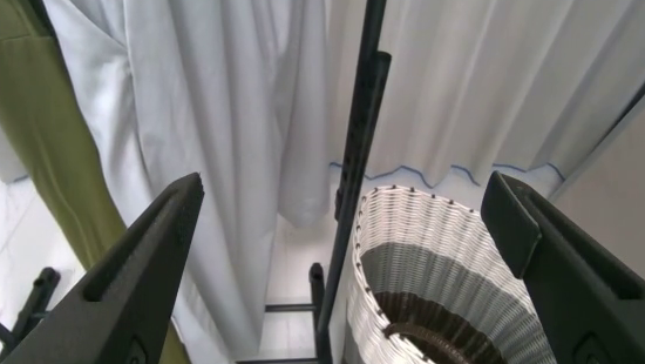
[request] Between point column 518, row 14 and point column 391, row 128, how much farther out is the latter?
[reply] Approx. 240 mm
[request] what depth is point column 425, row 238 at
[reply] Approx. 794 mm
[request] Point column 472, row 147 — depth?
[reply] Approx. 1416 mm
